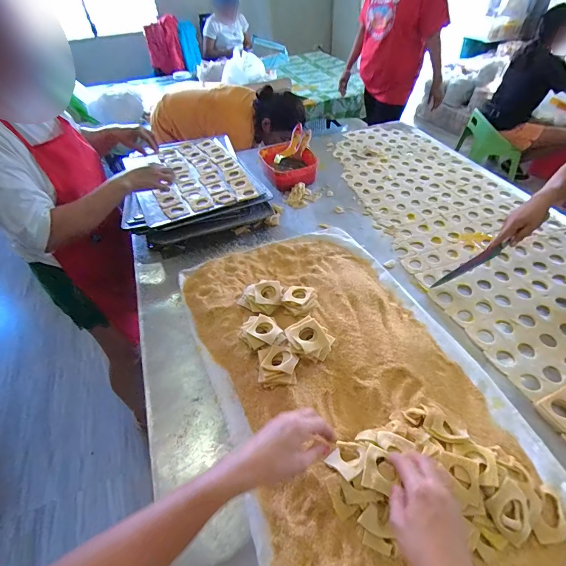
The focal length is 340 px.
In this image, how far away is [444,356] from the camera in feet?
2.127

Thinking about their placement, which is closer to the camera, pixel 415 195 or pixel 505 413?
pixel 505 413

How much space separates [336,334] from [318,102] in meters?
2.301

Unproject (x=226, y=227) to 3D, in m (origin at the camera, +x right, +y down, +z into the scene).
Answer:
(-0.160, -0.158, 0.956)

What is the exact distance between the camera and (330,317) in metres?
0.696

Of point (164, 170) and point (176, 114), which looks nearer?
point (164, 170)

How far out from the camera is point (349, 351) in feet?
2.095

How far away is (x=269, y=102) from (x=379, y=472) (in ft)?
4.994

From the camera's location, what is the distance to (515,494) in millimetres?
453

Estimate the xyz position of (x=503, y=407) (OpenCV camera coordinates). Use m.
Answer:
(0.376, 0.213, 0.577)

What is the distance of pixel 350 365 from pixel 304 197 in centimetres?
62.9

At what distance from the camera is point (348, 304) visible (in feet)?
2.371

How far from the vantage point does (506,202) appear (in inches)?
40.63

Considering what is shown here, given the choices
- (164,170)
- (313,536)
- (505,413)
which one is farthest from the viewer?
(164,170)

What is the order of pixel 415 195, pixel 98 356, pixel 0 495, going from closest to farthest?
pixel 415 195 → pixel 0 495 → pixel 98 356

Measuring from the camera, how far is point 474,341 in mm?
689

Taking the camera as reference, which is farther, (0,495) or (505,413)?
(0,495)

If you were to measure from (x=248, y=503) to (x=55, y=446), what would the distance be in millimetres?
1340

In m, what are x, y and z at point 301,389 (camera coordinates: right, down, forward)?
(0.032, 0.186, 0.587)

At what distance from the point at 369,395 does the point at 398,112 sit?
7.166 feet

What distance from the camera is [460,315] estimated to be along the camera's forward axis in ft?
2.408

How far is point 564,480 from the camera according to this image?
49.5cm

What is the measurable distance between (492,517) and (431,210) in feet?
2.616
